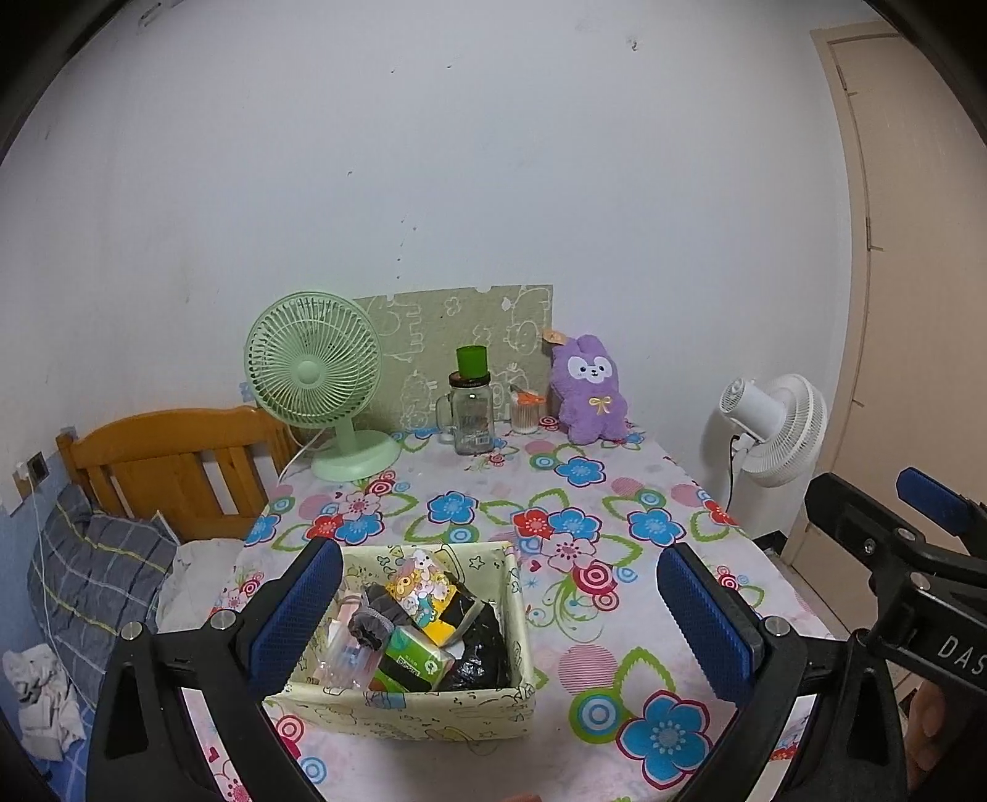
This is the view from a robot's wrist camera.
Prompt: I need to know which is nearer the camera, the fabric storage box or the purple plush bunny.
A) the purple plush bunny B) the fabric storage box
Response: B

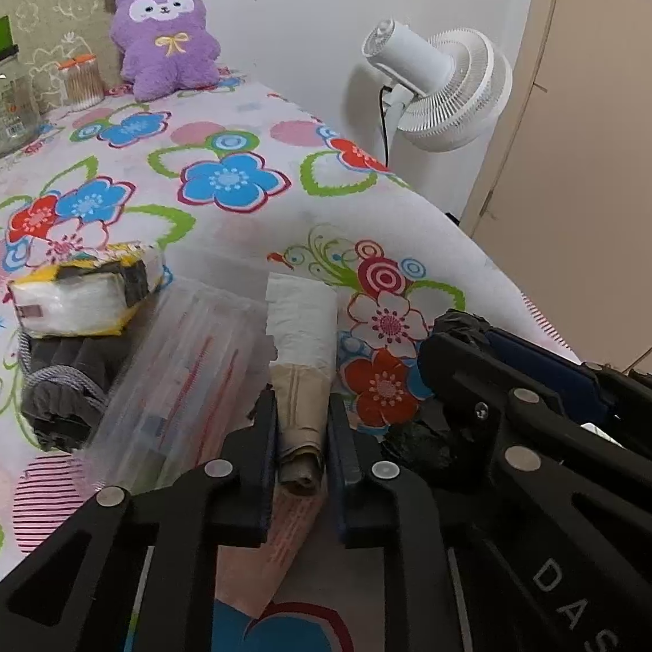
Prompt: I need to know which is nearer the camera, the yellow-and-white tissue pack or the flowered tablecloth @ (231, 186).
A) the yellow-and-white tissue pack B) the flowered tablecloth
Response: A

